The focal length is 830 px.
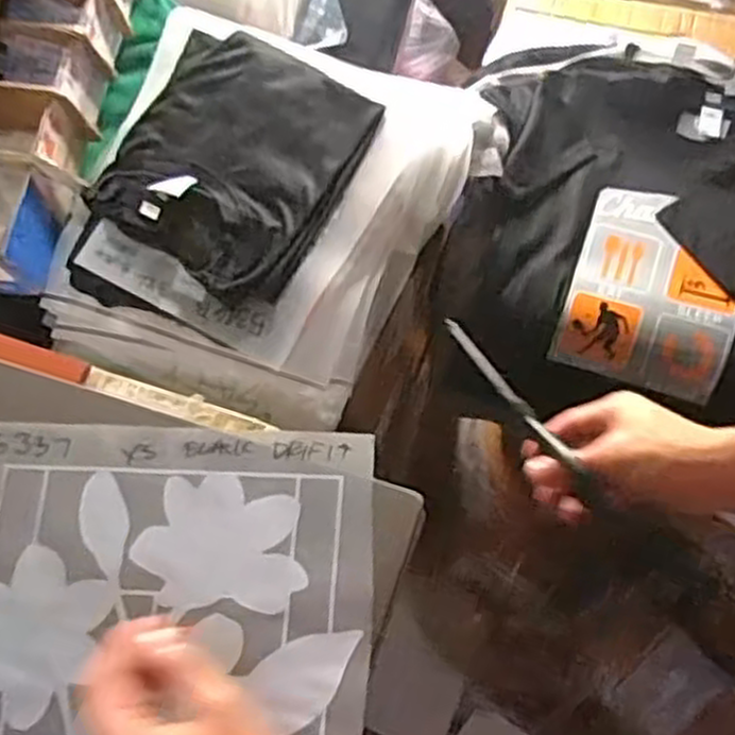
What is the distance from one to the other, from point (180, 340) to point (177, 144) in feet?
0.597

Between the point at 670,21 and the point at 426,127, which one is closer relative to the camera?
the point at 426,127

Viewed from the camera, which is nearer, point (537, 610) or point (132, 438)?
point (132, 438)

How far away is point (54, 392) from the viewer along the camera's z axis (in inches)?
24.25

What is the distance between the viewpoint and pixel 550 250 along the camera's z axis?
984 millimetres

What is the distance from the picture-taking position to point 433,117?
969 mm

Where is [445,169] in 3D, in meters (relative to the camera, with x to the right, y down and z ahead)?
(0.083, -0.200, 0.874)

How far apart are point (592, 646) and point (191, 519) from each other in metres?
0.953

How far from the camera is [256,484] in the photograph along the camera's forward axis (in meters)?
0.572

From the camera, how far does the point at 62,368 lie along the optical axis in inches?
28.44

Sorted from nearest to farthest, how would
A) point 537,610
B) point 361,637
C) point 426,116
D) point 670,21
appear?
1. point 361,637
2. point 426,116
3. point 670,21
4. point 537,610

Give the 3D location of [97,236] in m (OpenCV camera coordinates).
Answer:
(-0.251, -0.119, 0.822)

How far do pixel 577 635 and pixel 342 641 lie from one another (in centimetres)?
90.6

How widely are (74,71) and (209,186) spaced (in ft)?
0.754

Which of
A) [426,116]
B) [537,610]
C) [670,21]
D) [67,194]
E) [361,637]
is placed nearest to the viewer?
[361,637]

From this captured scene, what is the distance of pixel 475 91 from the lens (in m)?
1.062

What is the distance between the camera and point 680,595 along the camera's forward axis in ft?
4.212

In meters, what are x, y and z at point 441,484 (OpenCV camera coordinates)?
(0.127, 0.202, 1.381)

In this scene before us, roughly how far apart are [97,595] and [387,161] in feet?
1.625

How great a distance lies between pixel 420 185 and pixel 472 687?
33.32 inches

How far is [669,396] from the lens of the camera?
3.149 feet

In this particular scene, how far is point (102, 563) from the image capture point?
56.2 centimetres

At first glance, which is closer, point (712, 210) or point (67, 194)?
point (67, 194)
